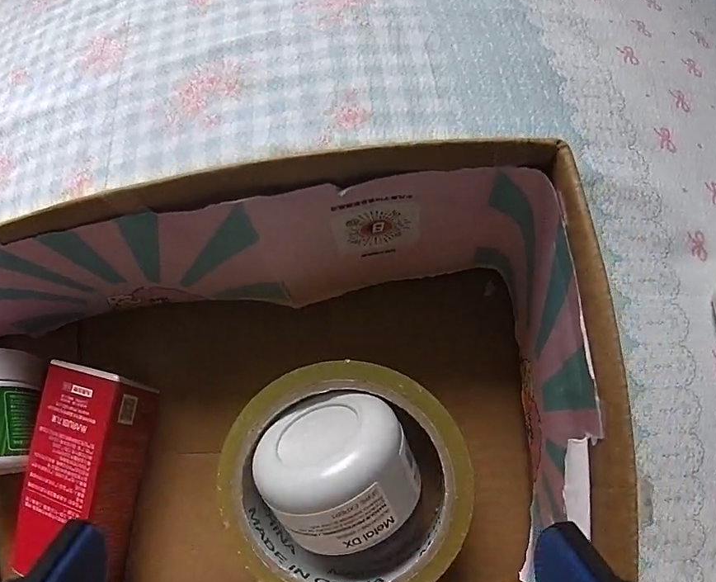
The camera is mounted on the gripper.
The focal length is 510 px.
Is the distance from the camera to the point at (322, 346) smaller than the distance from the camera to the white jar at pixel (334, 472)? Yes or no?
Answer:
no
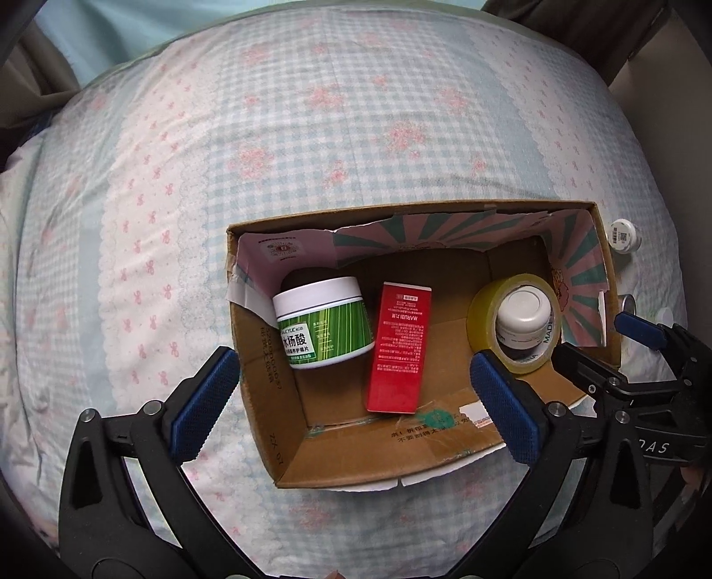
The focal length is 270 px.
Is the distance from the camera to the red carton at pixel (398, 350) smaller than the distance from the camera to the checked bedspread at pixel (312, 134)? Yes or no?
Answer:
yes
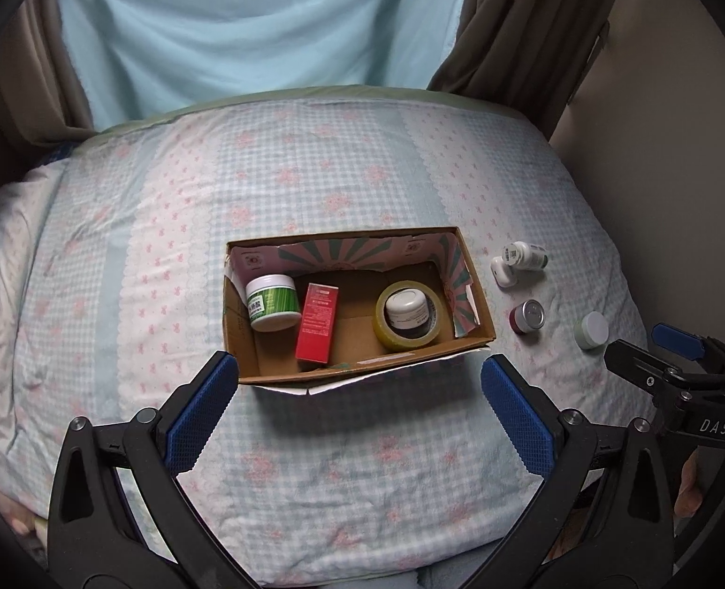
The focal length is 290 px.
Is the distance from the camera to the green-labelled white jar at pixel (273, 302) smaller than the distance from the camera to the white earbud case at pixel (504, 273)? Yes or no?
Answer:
yes
